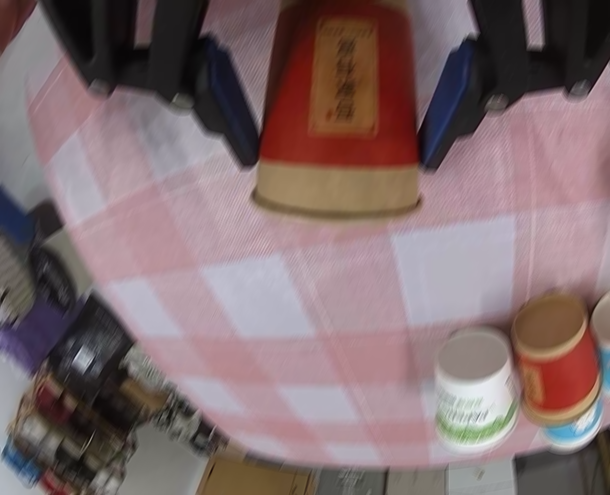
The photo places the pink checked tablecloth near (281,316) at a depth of 23.5 centimeters.
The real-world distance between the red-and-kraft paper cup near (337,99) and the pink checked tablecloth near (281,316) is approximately 18.2 centimeters.
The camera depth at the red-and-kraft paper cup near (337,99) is 8.4 centimeters.
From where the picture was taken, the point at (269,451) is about 43.3 centimeters away.
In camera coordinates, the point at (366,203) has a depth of 9.2 centimeters.
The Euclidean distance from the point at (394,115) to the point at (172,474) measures 265.7 centimeters.
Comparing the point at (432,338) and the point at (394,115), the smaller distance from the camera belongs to the point at (394,115).
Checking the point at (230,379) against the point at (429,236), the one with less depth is the point at (429,236).
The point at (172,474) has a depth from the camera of 170.4 centimeters.
